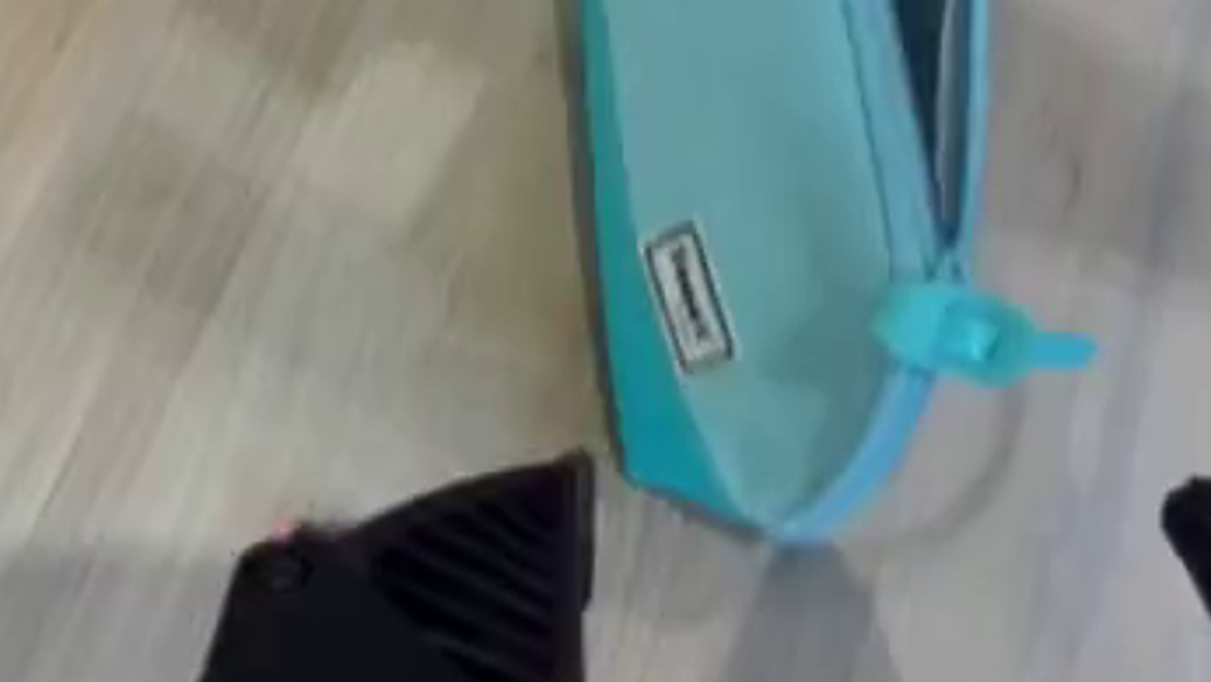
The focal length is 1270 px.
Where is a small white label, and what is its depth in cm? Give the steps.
Location: (691, 309)
Edge pixels: (667, 233), (709, 366)
Span in pixels = sqrt((709 - 667)^2 + (366 - 233)^2) = 139 px
Physical span: about 3.2 cm
Distance from the camera = focal length * physical span / span in pixels = 1270 * 3.2 / 139 = 29.2 cm
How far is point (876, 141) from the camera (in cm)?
25.3
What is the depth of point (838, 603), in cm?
33.8
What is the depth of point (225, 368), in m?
0.301
